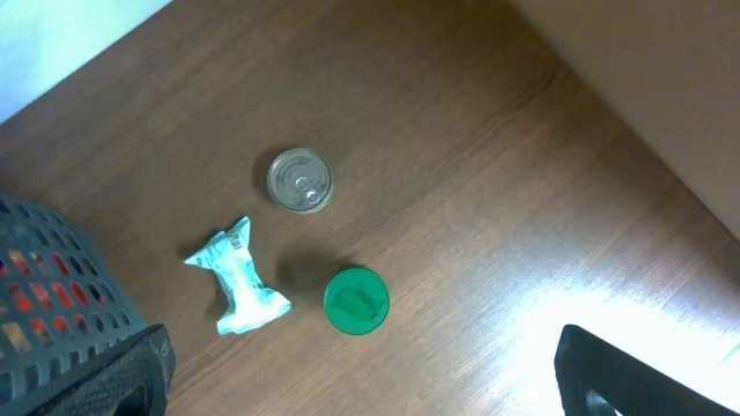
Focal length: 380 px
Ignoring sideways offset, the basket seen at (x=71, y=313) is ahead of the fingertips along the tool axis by 188mm.
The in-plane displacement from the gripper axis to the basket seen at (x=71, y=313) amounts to 265mm to the left and 153mm down.
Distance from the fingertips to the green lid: 281mm.
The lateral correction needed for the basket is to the left.
